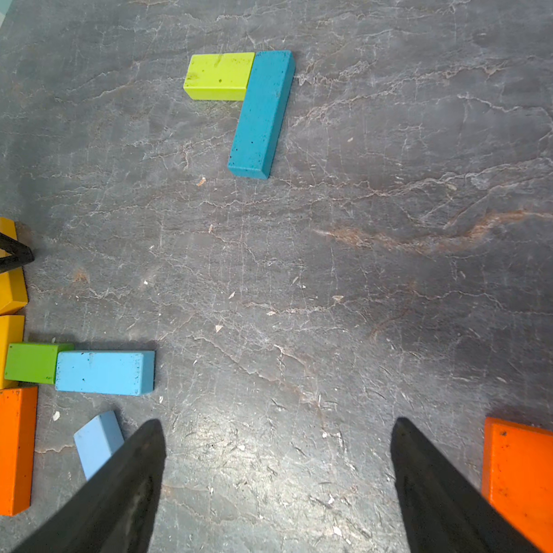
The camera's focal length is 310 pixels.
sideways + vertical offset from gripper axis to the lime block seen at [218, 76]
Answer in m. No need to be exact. Move the gripper 0.05 m to the left and 0.11 m up.
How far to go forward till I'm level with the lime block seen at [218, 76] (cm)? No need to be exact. 22 cm along the approach axis.
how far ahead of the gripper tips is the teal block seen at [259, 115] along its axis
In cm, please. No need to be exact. 19 cm ahead.
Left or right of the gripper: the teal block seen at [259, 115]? From what I can see, left.
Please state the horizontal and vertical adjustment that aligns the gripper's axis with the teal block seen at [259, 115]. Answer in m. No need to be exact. The alignment correction needed for the teal block seen at [259, 115] in the gripper's own frame is 0.02 m to the left and 0.08 m up.
